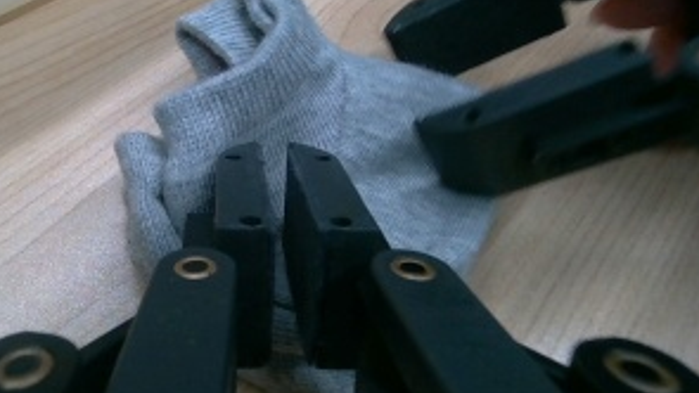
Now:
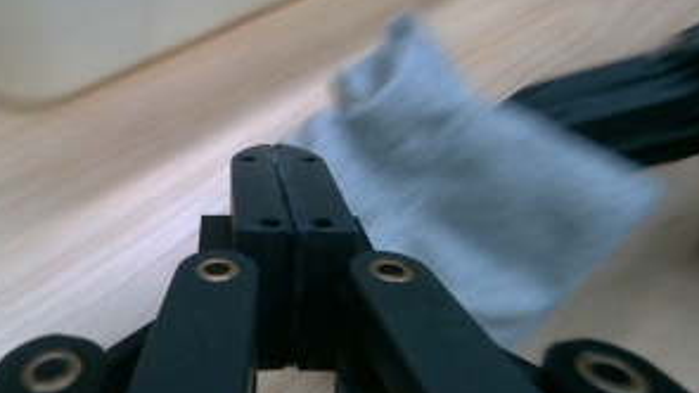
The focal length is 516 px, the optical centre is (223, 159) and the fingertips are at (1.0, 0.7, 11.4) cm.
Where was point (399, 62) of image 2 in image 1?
[267, 9]
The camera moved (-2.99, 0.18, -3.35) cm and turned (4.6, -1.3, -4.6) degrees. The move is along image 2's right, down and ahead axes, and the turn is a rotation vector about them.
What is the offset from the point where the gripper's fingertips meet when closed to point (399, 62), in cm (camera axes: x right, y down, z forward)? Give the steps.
Same point in image 1: (267, 9)
Lens distortion: small
Without the rotation = (267, 9) rotated by (-4.6, 1.3, 4.6) degrees = (288, 57)
Disparity in x = 288 − 399 = -111 px
Pixels from centre = 288 − 223 = 65 px
Depth = (focal length × move right − pixels from centre × move ahead) ÷ disparity = (516 × (-2.99) − 65 × (-3.35)) ÷ (-111) = (-1542.84 − (-217.75)) ÷ (-111) = -1325.09 ÷ (-111) = 11.9 cm
Right of the camera = (x − centre x) × depth ÷ focal length = (399 − 223) × 11.9 ÷ 516 = 4.1 cm
Down from the camera = (y − centre y) × depth ÷ focal length = (62 − 159) × 11.9 ÷ 516 = -2.2 cm
From the fingertips = (right, down, depth) − fingertips = (4.1, -2.2, 11.9) − (1.0, 0.7, 11.4) = (3.1, -2.9, 0.5) cm
If I closed now, would that point be between the fingertips? no
